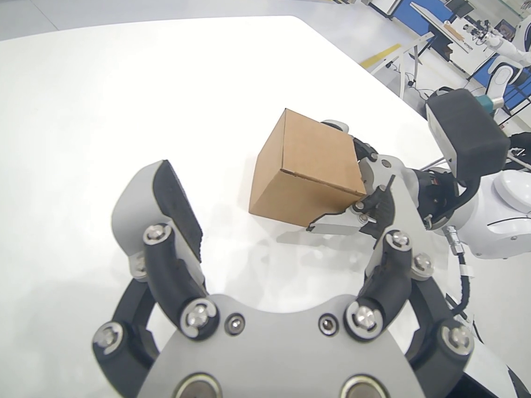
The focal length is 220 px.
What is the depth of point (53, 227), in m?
0.153
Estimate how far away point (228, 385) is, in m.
0.046
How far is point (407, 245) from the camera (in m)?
0.081
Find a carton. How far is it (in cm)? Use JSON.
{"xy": [305, 168], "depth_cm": 18.4}
